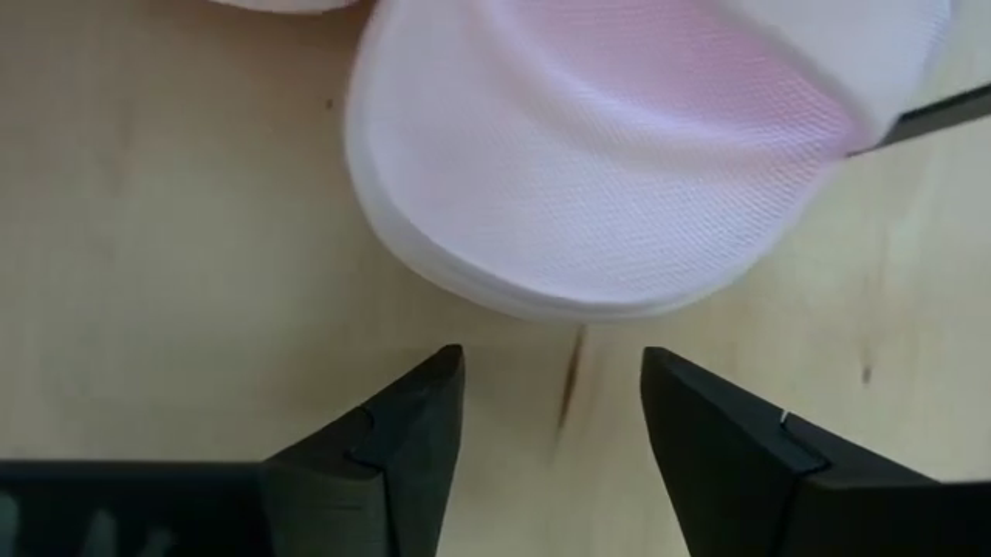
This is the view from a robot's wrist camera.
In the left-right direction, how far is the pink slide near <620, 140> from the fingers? It's 1.0cm to the right.
